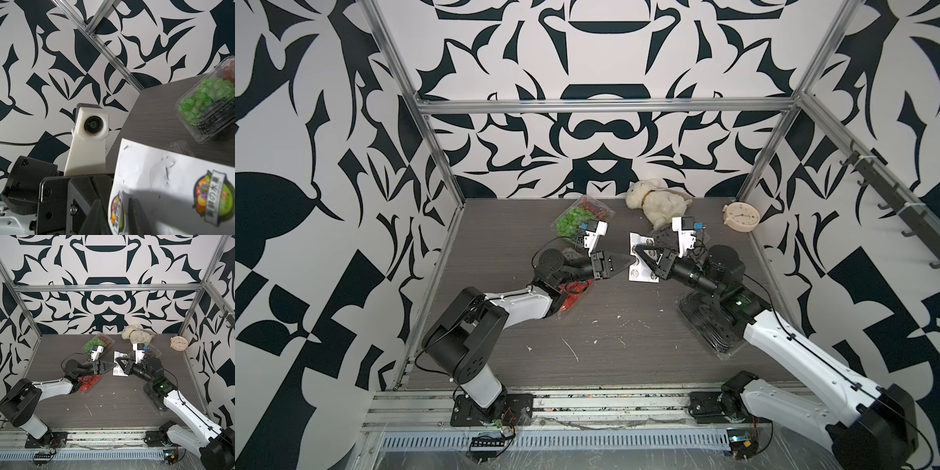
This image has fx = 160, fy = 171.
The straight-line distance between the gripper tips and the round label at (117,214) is 0.7 cm.
